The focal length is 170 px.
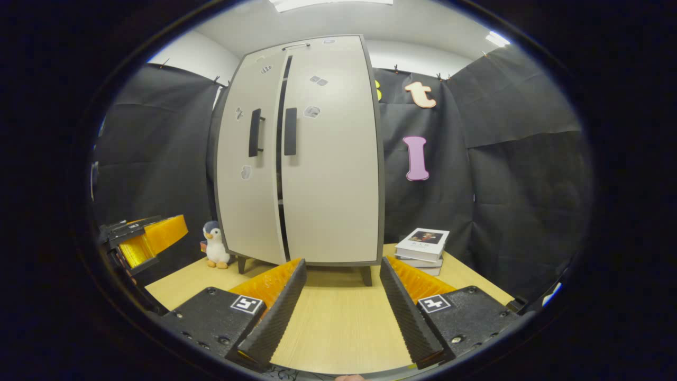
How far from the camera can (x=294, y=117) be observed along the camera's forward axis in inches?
13.18

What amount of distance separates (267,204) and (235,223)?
0.149 metres

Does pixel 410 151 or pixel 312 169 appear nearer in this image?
pixel 312 169

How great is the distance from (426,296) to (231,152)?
0.509 m

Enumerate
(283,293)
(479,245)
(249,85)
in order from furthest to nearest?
(479,245)
(249,85)
(283,293)

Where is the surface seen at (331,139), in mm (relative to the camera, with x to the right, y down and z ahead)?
(-20, -149, 383)

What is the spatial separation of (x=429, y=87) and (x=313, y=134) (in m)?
1.111

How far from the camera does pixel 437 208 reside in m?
0.923

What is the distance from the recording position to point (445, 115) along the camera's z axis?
0.849m

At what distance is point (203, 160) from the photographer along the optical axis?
0.632 m

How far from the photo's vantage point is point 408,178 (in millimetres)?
900

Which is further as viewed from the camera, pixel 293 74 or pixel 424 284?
pixel 293 74

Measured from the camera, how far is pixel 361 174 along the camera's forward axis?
0.401m

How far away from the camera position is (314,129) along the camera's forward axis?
0.374 meters

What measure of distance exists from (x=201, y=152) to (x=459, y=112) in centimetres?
159.6

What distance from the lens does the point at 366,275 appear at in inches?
17.58

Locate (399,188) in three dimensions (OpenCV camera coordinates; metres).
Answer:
(0.337, -0.044, 0.912)

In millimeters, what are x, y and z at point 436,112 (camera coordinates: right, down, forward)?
(636, -617, 851)

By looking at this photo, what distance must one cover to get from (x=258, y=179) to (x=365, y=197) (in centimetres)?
26.1

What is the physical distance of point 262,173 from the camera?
35.7 centimetres

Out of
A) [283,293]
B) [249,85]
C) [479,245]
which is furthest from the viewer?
[479,245]

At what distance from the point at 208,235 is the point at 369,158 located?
0.559 m

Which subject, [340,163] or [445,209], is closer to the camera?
[340,163]
